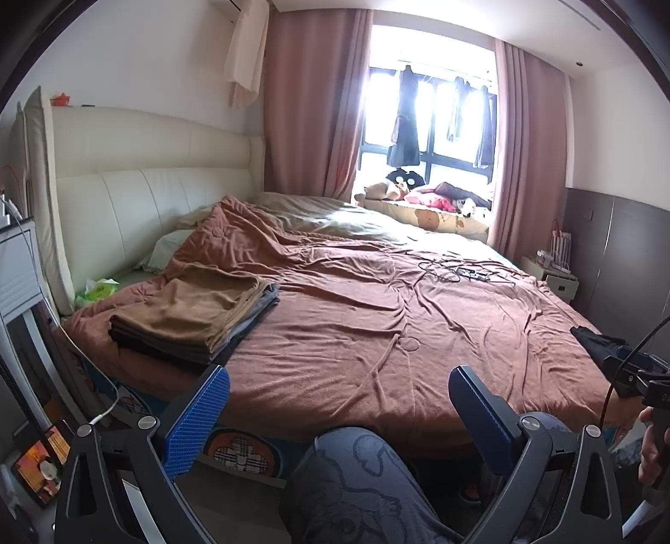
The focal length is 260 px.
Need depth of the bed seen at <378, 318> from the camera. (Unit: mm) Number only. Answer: 652
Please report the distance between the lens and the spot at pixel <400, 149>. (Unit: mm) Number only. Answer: 2003
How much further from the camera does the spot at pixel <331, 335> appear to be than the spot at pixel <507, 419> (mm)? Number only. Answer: 490
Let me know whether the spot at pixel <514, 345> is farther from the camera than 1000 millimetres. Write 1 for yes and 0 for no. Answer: 0
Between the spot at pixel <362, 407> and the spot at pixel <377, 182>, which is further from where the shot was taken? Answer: spot at pixel <377, 182>
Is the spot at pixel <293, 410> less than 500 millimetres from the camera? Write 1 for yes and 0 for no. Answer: 1
